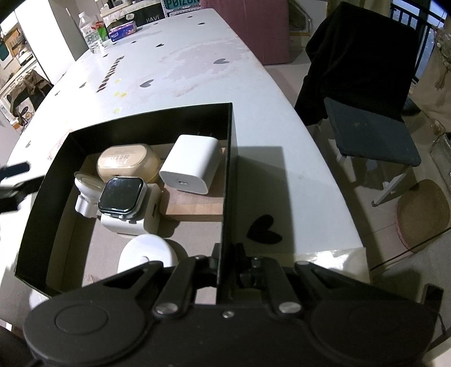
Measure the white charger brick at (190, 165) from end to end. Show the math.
True size ~ 5.1 cm
Opposite edges: (179, 190), (204, 136)
Size in the image = sqrt((204 - 179)**2 + (190 - 136)**2) = 60 px
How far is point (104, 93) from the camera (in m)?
0.358
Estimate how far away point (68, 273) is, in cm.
17.0
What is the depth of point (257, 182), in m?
0.206
